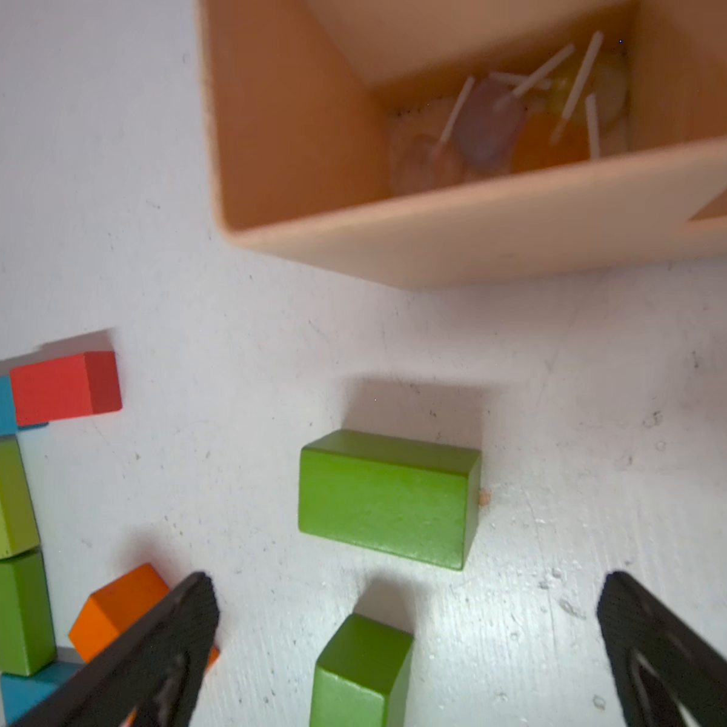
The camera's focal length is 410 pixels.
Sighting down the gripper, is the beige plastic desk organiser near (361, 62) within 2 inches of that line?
no
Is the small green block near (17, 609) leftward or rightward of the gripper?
I'd say left.
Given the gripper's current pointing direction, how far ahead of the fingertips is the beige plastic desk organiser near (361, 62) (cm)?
Approximately 8.1 centimeters.
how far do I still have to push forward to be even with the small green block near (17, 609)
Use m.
0.082 meters forward.
